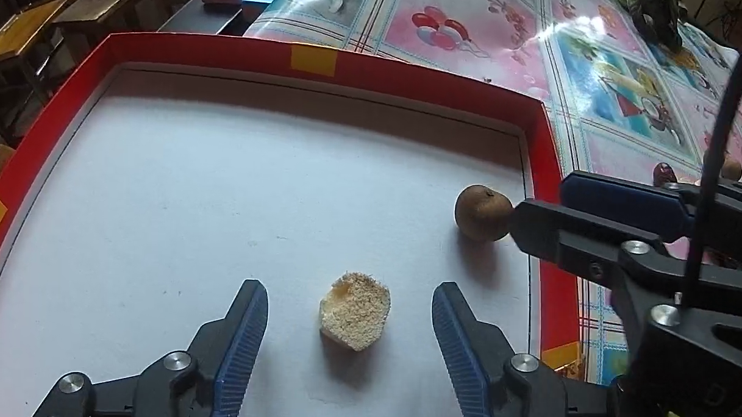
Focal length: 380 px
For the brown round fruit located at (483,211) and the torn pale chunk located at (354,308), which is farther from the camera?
The more distant is the brown round fruit.
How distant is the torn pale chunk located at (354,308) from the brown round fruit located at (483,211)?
Roughly 0.065 m.
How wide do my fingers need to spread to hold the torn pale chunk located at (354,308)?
0.023 m or so.
